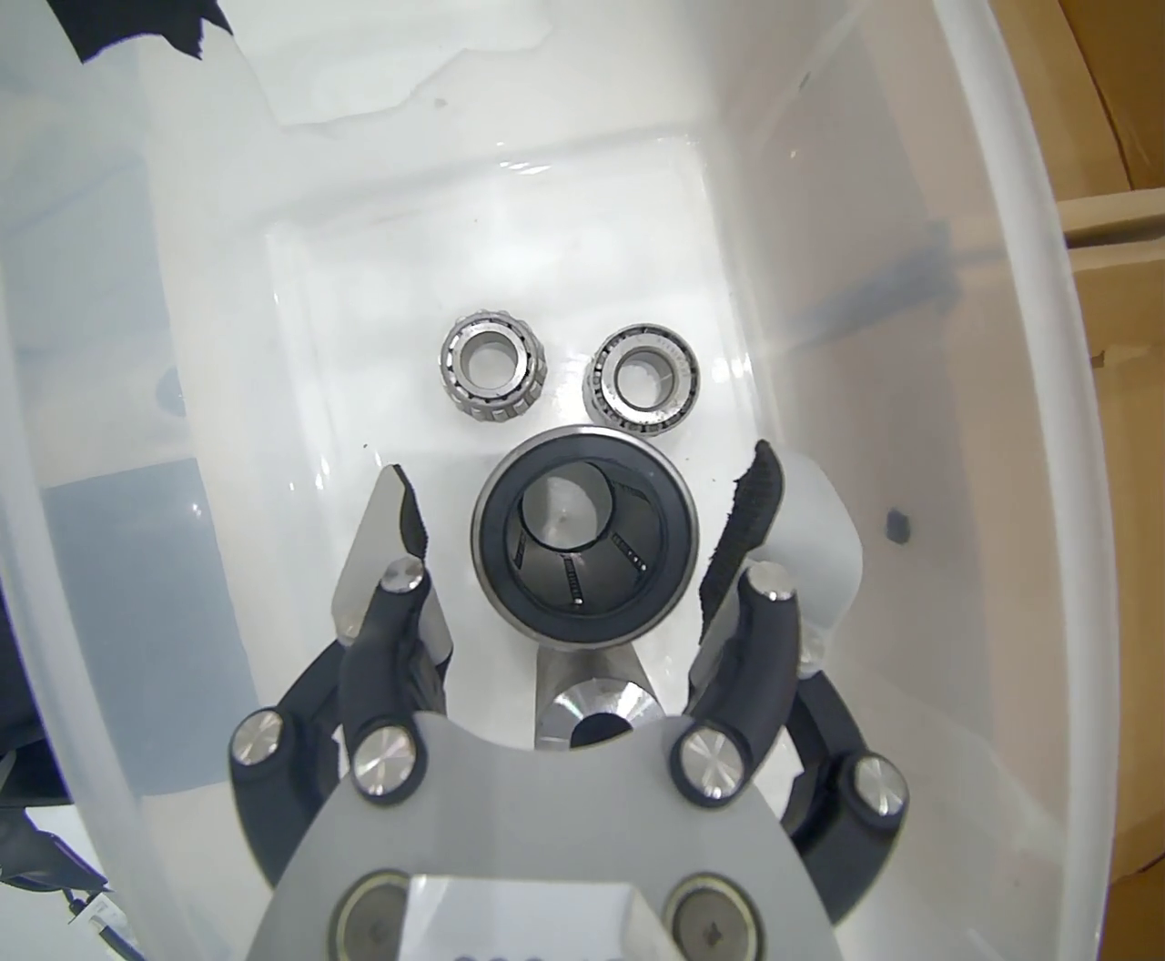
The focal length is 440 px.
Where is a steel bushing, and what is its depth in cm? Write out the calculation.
Pixel: (487, 399)
Endpoints: (493, 311), (493, 420)
Span in pixels = 420 − 311 = 109 px
Physical span ≈ 3.7 cm
Distance = focal length × physical span / span in pixels = 440 × 3.7 / 109 = 14.9 cm
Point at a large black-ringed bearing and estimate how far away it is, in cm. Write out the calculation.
Pixel: (604, 449)
Endpoints: (471, 537), (697, 537)
Span in pixels = 697 − 471 = 226 px
Physical span ≈ 5.1 cm
Distance = focal length × physical span / span in pixels = 440 × 5.1 / 226 = 9.9 cm
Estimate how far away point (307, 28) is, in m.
0.156
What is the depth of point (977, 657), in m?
0.098
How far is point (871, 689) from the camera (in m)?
0.140
